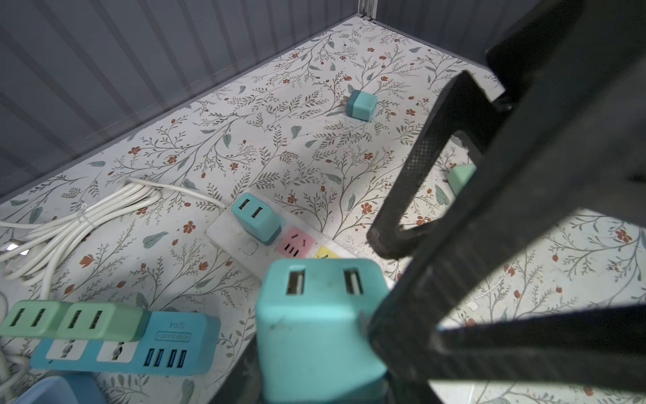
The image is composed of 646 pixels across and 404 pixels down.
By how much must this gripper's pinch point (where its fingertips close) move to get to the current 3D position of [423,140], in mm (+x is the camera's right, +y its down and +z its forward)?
(43, -75, 2)

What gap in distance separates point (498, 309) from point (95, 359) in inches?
15.85

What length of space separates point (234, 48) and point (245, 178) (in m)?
0.319

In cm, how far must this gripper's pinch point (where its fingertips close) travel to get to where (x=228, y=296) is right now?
20.6

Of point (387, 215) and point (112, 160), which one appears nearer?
point (387, 215)

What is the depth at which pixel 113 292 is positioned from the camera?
26.9 centimetres

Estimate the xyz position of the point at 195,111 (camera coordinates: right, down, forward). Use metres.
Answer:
(-0.244, -0.161, 0.432)

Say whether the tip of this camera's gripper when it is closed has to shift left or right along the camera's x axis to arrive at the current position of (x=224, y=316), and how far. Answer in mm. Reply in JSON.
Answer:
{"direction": "left", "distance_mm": 109}

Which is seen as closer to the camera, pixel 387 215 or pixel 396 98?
pixel 387 215

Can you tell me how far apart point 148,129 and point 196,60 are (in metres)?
0.161

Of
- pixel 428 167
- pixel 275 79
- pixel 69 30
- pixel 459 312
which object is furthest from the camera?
pixel 275 79

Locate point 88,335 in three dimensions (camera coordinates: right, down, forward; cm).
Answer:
(-18.4, 9.8, 17.8)

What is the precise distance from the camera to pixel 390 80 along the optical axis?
1.507ft

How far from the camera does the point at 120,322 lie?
0.630ft

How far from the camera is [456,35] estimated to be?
1.789ft

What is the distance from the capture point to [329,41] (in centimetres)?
54.7

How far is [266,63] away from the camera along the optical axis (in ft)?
1.665

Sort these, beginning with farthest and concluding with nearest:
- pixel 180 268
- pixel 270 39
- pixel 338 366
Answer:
pixel 270 39 → pixel 180 268 → pixel 338 366

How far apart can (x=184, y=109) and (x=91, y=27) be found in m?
0.147

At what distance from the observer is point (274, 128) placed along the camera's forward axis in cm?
40.2

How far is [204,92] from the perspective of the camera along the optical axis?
495 millimetres

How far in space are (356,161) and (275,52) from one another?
389 mm

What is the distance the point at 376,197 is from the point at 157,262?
0.297 metres

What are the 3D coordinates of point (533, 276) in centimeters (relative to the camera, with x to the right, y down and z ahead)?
(24.2, 8.0, 26.0)

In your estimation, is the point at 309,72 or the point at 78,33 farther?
the point at 309,72

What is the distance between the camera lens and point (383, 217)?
104mm

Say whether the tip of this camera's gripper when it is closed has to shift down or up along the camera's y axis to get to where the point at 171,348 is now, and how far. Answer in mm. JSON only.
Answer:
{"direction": "down", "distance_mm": 77}
